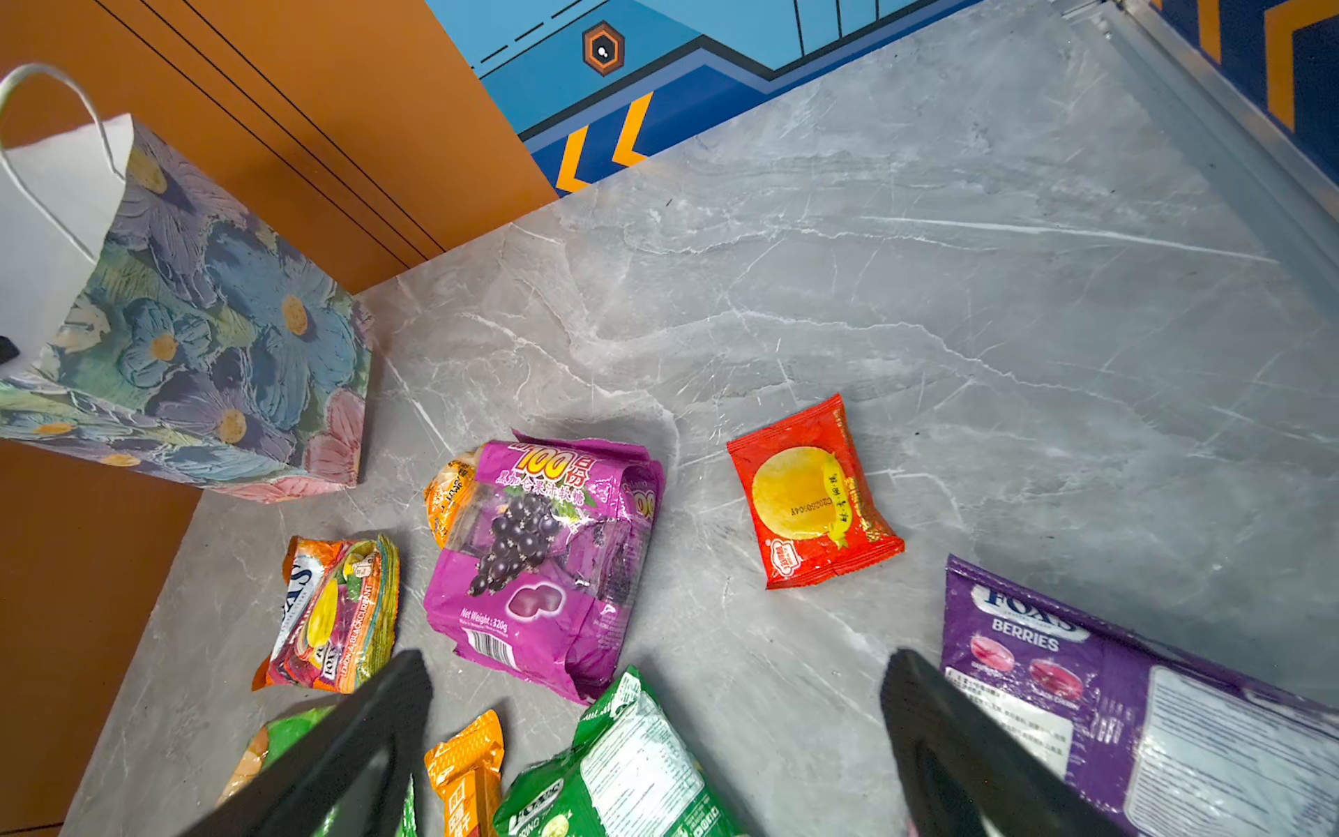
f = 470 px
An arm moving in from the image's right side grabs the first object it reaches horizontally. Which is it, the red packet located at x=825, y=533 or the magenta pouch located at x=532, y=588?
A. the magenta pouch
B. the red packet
B.
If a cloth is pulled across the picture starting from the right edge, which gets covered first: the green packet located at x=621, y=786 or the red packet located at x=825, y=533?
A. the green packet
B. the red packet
B.
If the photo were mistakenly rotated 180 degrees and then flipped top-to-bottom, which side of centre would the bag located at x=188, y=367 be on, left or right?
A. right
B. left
A.
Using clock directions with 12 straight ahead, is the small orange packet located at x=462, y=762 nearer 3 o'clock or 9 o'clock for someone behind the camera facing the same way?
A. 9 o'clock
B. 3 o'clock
A.
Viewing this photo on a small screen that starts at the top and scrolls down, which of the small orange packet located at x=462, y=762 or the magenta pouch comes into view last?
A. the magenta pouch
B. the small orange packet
B.
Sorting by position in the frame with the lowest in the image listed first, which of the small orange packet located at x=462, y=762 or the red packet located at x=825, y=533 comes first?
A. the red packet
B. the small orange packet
B.
